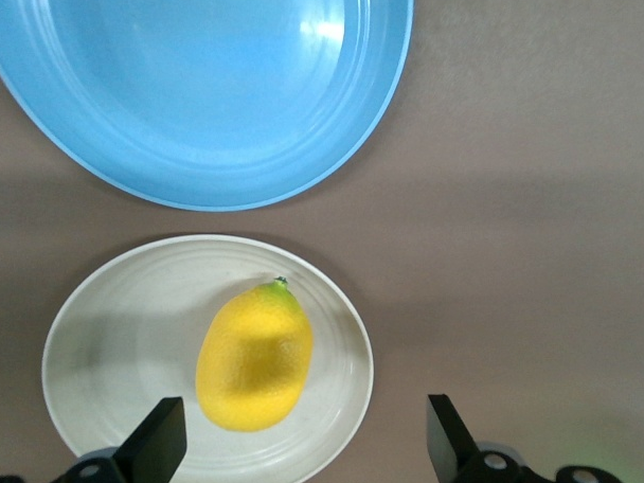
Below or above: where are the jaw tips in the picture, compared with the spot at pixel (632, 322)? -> Below.
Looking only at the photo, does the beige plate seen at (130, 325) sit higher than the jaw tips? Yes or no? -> Yes.
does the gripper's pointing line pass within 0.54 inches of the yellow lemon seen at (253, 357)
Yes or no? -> No.
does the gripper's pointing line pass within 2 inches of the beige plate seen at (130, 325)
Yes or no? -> No.
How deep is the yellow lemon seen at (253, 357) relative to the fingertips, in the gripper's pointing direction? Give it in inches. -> 1.7 inches.
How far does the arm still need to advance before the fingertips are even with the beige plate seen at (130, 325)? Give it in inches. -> 3.4 inches.
